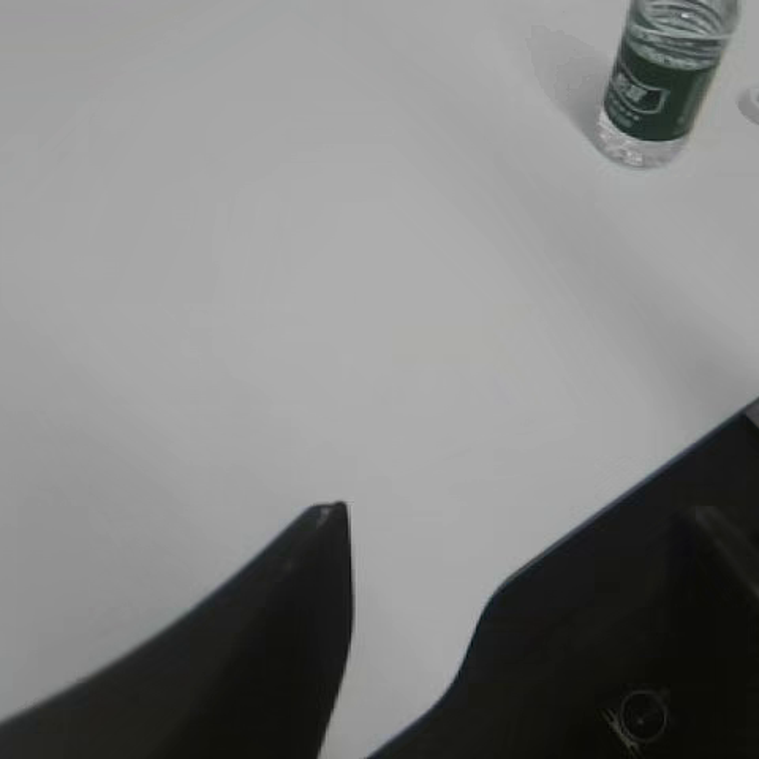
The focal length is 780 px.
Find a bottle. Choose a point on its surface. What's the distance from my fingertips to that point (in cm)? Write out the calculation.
Where the fingertips would meet: at (507, 558), depth ≈ 12.0 cm
Bottle: at (674, 40), depth ≈ 41.7 cm
Ahead = object depth - fingertip depth = 41.7 - 12.0 = 29.7 cm
Right of the fingertips ≈ 9.4 cm
Down from the fingertips ≈ -19.9 cm
Straight-line distance = √(ahead² + right² + down²) = √(29.7² + 9.4² + (-19.9)²) = 37.0 cm
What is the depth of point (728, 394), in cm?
40.3
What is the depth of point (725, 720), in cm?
9.6
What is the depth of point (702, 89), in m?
0.447
